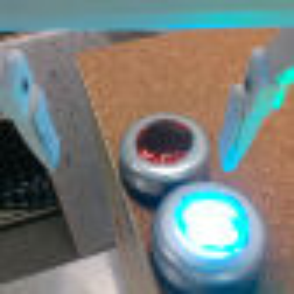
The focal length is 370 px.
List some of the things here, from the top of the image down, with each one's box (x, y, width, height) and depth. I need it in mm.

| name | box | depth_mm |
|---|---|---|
| silver round push button | [119, 112, 91, 84] | 259 |
| silver round push button | [150, 182, 116, 112] | 206 |

